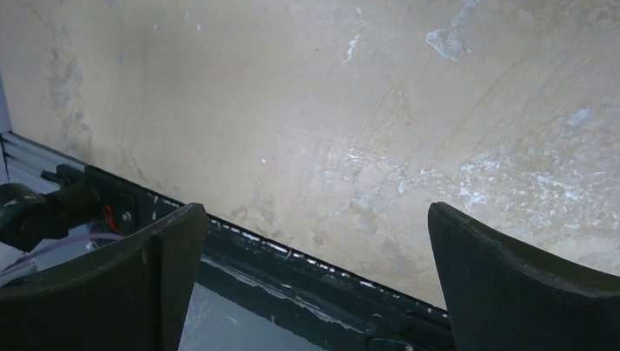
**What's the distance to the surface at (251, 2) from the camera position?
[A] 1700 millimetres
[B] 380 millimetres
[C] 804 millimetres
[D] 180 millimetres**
B

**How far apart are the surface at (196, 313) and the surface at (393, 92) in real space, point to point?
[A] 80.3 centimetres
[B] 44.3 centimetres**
B

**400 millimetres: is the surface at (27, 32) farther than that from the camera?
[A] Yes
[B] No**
A

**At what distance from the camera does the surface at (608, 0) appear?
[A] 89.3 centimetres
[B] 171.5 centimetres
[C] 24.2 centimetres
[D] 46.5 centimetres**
C

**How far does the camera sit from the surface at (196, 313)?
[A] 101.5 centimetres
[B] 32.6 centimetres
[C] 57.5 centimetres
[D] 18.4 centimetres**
C

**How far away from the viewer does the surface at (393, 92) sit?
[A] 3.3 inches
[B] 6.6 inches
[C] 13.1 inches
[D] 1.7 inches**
C

